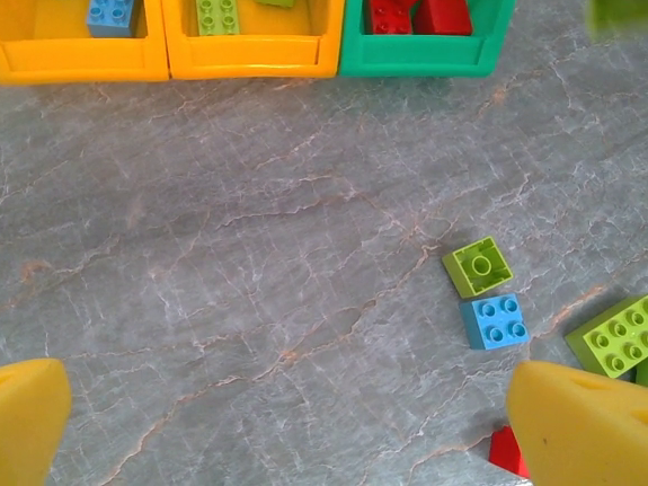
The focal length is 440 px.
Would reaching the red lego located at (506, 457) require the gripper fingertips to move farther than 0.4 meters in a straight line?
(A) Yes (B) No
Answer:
B
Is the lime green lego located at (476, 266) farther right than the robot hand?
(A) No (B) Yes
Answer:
B
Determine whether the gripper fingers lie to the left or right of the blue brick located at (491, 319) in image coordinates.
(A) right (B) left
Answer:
B
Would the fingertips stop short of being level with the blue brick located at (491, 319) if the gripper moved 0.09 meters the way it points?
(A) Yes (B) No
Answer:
A
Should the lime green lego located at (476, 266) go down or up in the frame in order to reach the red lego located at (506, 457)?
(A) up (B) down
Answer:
B
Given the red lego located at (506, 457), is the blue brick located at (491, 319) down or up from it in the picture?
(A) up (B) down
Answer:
A
